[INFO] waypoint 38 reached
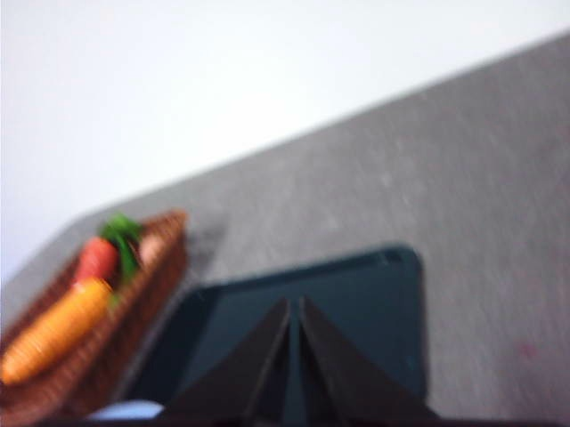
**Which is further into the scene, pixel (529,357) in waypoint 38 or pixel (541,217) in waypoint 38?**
pixel (541,217) in waypoint 38

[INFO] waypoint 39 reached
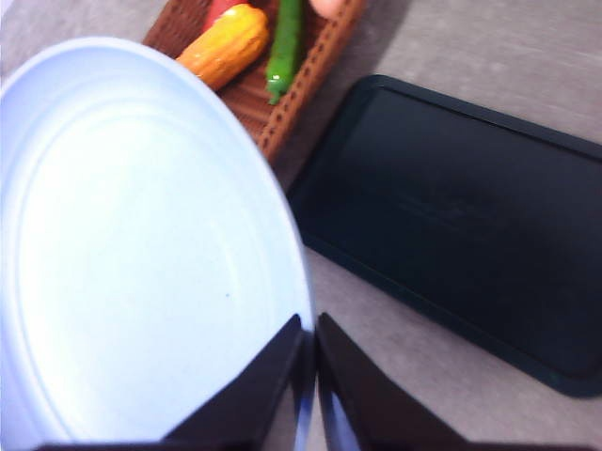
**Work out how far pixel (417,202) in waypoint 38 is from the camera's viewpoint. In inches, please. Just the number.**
16.1

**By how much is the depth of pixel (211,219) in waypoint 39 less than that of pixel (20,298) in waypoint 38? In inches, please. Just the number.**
22.8

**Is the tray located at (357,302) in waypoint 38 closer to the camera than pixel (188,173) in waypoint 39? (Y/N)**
N

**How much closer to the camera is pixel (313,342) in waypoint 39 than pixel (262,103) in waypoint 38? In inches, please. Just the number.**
23.8

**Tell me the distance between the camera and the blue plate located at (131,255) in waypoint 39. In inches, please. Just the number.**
6.8

